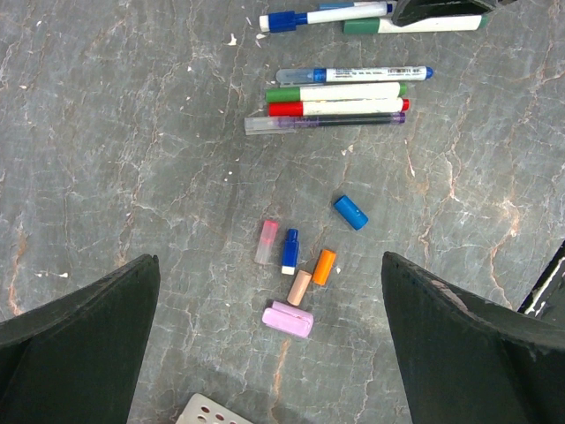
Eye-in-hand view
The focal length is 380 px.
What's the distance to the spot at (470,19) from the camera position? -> 33.1 centimetres.
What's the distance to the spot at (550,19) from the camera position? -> 33.8 centimetres.
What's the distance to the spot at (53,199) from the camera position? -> 34.8 centimetres.
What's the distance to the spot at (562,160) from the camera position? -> 34.4 centimetres.
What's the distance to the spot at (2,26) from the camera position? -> 34.0 centimetres.
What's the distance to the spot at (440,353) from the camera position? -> 9.6 centimetres.
